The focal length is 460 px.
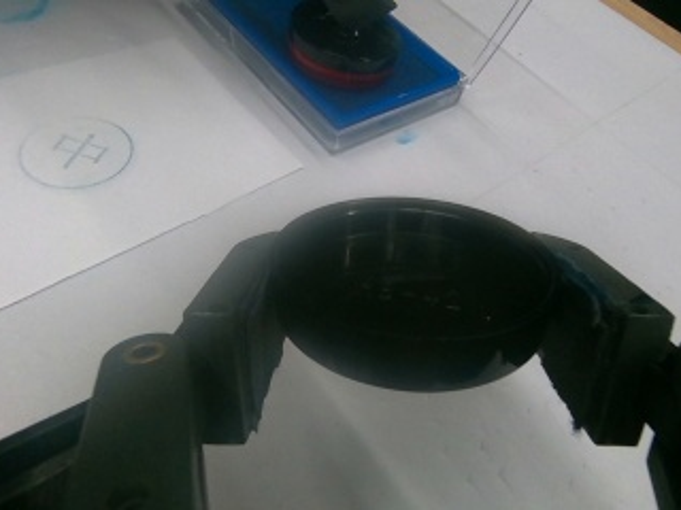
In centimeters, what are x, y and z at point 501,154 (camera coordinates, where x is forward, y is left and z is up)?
(22.9, -8.1, 5.1)

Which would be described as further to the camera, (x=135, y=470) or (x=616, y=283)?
(x=616, y=283)

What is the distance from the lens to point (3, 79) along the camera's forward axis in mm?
200

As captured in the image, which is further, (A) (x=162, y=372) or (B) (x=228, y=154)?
(B) (x=228, y=154)

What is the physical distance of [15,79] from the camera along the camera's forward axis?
20.1cm

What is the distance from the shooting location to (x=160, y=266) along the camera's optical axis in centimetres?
16.2

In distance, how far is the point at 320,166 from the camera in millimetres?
202

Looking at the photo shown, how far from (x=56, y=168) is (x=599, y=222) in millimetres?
233

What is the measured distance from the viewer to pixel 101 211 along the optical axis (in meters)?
0.171

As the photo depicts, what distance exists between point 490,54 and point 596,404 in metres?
0.204

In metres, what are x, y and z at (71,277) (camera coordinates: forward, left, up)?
(0.155, 0.087, -0.007)

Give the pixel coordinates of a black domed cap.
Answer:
(411, 292)

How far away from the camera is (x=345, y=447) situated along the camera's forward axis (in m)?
0.138

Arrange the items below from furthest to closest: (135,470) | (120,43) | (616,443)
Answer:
(120,43) > (616,443) > (135,470)

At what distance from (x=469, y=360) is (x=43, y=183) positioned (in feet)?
0.548

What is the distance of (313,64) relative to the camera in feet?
0.688

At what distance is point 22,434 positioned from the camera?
0.066 meters

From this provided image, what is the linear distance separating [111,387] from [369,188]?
15.1 cm
